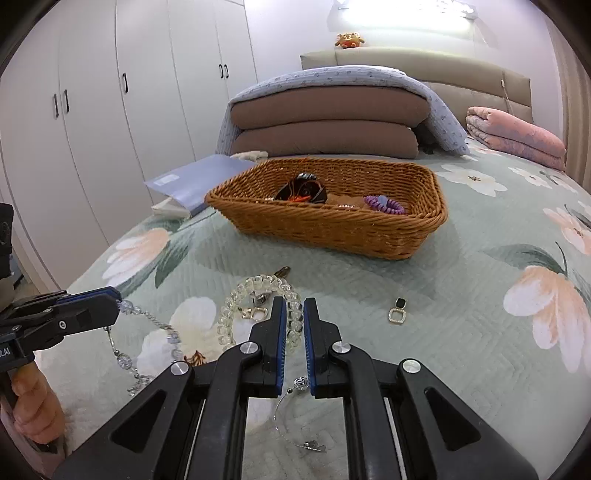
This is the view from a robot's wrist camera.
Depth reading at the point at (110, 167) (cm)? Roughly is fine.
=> 79 cm.
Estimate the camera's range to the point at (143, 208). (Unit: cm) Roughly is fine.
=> 104 cm.
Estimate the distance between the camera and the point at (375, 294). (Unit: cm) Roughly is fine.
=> 19 cm.
